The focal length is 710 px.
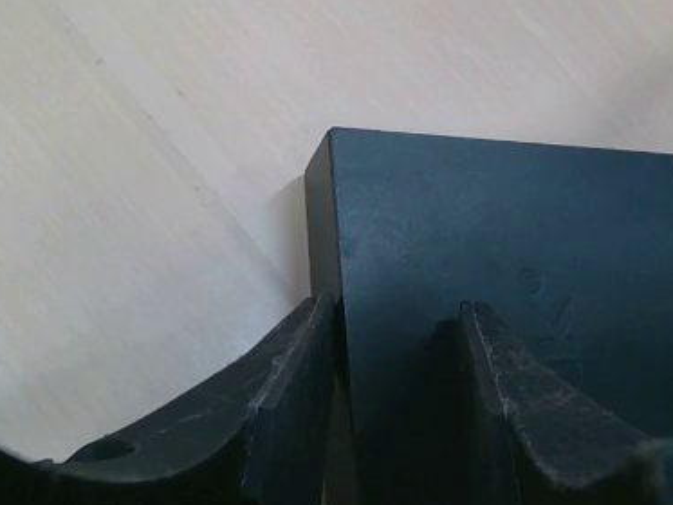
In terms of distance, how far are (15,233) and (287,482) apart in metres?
0.094

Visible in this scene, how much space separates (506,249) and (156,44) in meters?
0.098

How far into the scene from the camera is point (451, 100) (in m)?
0.196

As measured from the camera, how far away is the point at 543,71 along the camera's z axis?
0.686ft

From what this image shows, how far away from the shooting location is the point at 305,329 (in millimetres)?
126

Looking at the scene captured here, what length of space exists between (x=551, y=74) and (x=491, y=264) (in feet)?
0.294

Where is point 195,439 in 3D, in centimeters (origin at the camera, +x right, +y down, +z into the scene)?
(-1.5, 2.1, 8.1)

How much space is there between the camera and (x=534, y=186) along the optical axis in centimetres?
15.6

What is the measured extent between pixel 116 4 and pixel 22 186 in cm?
5.1

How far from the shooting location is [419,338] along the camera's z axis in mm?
141

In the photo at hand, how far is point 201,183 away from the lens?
0.554 feet

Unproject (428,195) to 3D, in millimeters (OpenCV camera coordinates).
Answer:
(20, -12, 150)

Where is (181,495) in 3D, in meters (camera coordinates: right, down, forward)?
(-0.011, 0.018, 0.054)

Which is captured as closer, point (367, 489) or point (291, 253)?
point (367, 489)

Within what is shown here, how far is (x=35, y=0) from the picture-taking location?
17.2 centimetres

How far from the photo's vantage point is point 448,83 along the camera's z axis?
19.8cm

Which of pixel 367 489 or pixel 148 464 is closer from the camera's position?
pixel 148 464

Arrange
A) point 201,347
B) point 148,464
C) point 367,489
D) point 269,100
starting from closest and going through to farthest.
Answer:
1. point 148,464
2. point 367,489
3. point 201,347
4. point 269,100

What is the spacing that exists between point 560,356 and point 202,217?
0.086 m

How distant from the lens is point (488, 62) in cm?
20.4

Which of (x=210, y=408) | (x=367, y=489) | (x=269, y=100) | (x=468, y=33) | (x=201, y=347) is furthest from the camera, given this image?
(x=468, y=33)

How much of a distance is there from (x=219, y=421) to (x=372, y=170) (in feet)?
0.249

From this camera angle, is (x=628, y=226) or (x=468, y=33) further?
(x=468, y=33)
